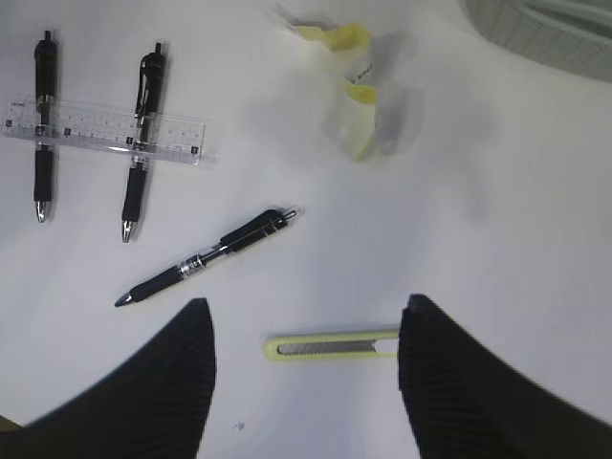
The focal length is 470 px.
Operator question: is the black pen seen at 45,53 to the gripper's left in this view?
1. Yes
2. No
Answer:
1
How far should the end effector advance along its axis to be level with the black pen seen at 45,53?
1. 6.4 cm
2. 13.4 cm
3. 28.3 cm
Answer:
3
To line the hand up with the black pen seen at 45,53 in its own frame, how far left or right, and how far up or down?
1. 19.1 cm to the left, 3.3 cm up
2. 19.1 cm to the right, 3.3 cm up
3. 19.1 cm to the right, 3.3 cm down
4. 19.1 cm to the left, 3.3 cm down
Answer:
1
